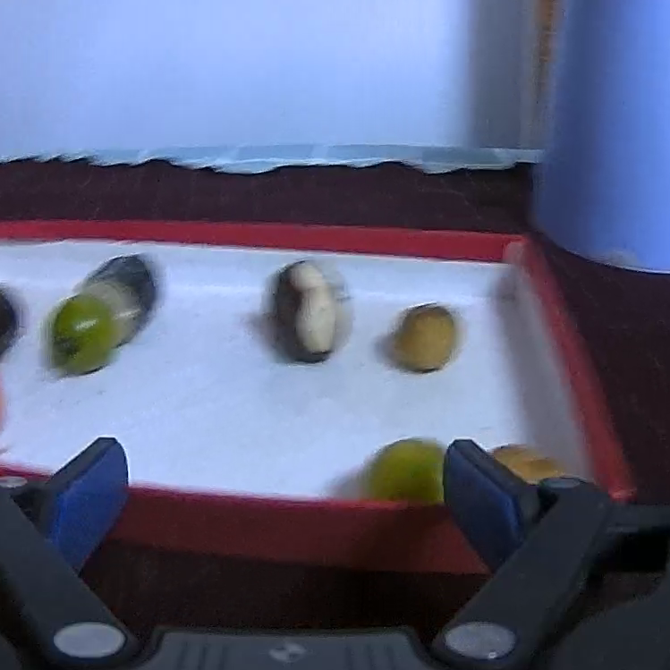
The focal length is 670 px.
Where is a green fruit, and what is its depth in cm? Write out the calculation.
Location: (81, 326)
Endpoints: (80, 293), (85, 373)
Apparent size = √((85 − 80)² + (373 − 293)²) = 80 px
Real size ≈ 3.4 cm
Depth = focal length × real size / apparent size = 670 × 3.4 / 80 = 28.5 cm
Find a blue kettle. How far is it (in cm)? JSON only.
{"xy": [657, 153], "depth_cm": 34.5}
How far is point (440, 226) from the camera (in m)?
0.434
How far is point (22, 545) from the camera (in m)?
0.073
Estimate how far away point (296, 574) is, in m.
0.180
